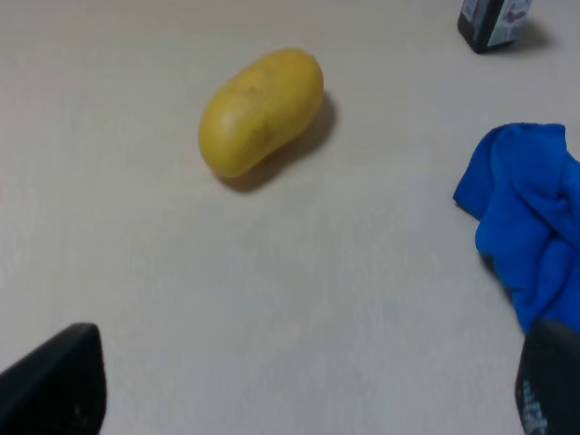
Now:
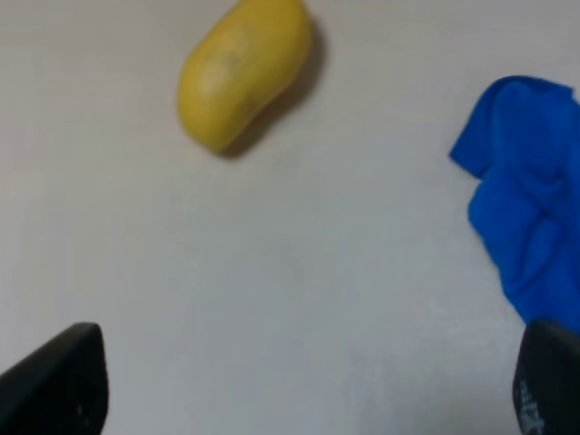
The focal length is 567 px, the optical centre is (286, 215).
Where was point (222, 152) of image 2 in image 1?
[237, 183]
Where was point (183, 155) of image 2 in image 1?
[199, 189]
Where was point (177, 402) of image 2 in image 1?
[161, 425]
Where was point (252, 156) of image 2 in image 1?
[264, 193]
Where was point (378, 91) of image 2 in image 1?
[385, 147]
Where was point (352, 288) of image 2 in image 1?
[358, 316]
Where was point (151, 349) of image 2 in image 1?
[141, 366]
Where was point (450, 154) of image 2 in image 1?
[453, 196]
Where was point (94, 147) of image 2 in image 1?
[117, 178]
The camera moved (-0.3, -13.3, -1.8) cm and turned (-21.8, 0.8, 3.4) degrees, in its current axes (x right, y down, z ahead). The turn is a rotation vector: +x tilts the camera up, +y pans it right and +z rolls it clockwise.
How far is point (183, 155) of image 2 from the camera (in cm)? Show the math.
Match in image 1: (199, 189)
Lens distortion: small
Without the rotation = (199, 189) rotated by (21.8, -0.8, -3.4) degrees = (174, -36)
Parallax in y = -36 - 155 = -191 px
Pixels from centre = -36 - 215 = -251 px
Depth = (focal length * move down - pixels from centre * move ahead) / parallax = (567 * (-13.3) - (-251) * (-1.8)) / (-191) = (-7541.1 - 451.8) / (-191) = -7992.9 / (-191) = 41.8 cm
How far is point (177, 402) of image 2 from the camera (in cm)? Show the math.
Match in image 1: (161, 425)
Lens distortion: small
Without the rotation = (161, 425) rotated by (21.8, -0.8, -3.4) degrees = (167, 207)
Parallax in y = 207 - 402 = -195 px
Pixels from centre = 207 - 215 = -8 px
Depth = (focal length * move down - pixels from centre * move ahead) / parallax = (567 * (-13.3) - (-8) * (-1.8)) / (-195) = (-7541.1 - 14.4) / (-195) = -7555.5 / (-195) = 38.7 cm
